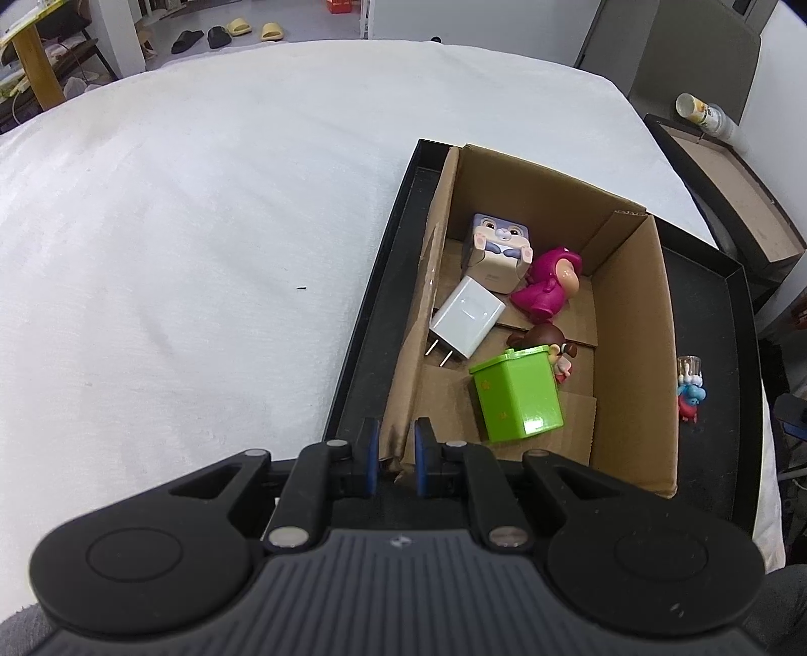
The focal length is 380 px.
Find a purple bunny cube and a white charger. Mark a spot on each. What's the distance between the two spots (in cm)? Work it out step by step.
Purple bunny cube: at (500, 245), depth ~ 24.8 cm
White charger: at (466, 317), depth ~ 24.5 cm
Offset across the image ~ 5.7 cm
Depth offset = 24.8 - 24.5 = 0.3 cm
Straight-line distance = sqrt(offset across the image**2 + depth offset**2) = sqrt(5.7**2 + 0.3**2) = 5.7 cm
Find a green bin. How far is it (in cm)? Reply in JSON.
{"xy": [519, 396], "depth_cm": 20.0}
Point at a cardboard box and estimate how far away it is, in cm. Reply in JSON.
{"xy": [632, 323], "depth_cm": 22.1}
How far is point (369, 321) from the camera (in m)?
0.265
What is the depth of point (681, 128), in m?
0.521
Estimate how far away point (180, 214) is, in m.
0.298
